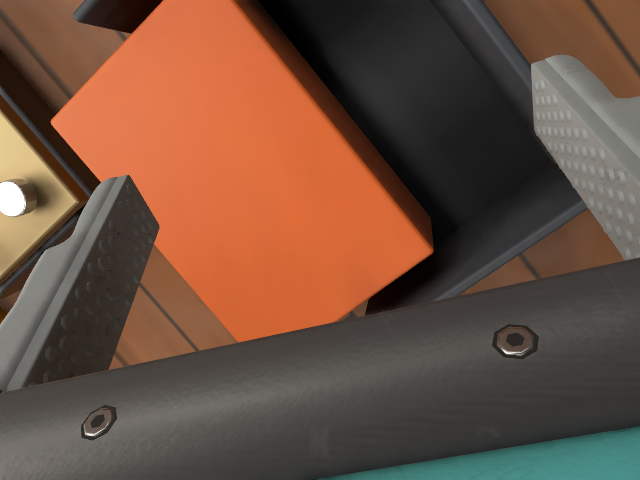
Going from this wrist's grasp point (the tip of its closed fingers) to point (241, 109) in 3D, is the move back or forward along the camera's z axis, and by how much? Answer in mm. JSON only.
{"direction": "forward", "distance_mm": 85}

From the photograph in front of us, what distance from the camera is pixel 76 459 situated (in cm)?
6.3

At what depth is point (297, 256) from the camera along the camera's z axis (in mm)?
249

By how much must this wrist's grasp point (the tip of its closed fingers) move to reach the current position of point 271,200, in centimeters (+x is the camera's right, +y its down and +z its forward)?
(-2.4, 0.7, 9.3)

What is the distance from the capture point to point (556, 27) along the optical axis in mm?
273

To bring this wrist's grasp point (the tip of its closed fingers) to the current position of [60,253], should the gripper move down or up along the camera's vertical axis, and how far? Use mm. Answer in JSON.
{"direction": "down", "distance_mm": 28}

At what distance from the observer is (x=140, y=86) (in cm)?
24.1

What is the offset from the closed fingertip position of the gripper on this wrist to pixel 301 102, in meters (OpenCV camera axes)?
(-0.010, -0.034, 0.080)

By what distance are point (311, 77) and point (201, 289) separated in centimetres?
11.7

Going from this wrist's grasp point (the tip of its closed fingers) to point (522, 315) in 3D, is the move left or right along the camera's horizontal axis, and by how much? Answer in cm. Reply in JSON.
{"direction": "right", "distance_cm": 2.1}

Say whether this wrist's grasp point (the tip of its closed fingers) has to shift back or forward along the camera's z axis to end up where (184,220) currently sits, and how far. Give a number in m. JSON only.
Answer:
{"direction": "forward", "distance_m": 0.103}

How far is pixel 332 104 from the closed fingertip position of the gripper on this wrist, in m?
0.123

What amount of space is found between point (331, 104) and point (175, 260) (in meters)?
0.107

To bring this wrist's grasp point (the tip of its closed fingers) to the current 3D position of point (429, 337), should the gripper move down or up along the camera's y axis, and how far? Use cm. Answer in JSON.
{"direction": "down", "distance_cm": 3.6}

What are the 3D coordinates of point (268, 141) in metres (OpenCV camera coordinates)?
(-0.023, -0.043, 0.237)

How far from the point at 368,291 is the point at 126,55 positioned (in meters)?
0.150

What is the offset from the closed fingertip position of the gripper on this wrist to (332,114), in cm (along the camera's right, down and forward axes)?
(0.4, -3.3, 9.5)

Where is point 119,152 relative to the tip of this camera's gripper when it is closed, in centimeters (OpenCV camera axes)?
(-9.5, -1.6, 10.0)

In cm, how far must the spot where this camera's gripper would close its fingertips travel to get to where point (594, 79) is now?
6.7

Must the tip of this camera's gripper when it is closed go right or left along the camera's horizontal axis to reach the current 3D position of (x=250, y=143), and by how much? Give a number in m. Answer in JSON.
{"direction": "left", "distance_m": 0.033}
